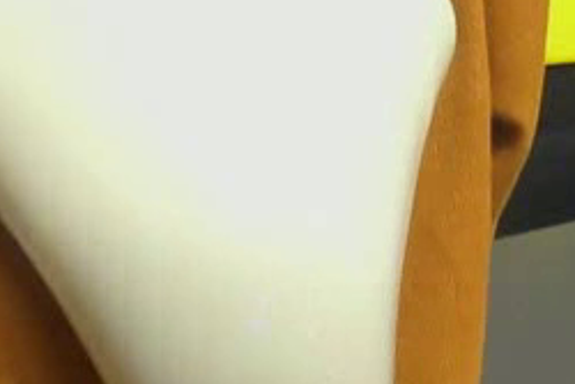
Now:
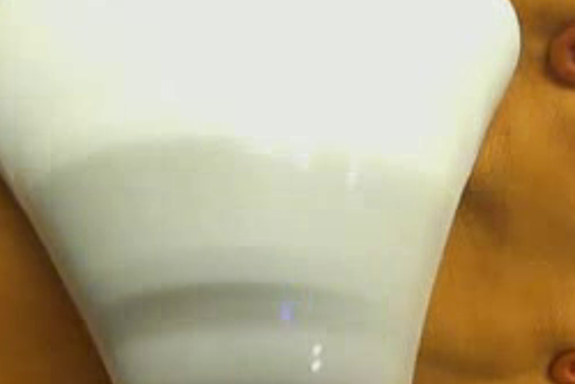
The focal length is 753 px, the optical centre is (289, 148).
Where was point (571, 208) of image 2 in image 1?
out of view
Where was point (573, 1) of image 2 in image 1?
out of view
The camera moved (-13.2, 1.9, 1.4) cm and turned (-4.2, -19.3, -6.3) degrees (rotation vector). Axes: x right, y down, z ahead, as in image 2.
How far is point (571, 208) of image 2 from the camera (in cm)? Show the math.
In image 1: out of view, so can't triangulate
Estimated depth ≈ 15.8 cm
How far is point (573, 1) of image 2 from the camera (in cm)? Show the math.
In image 1: out of view, so can't triangulate
Estimated depth ≈ 13.6 cm
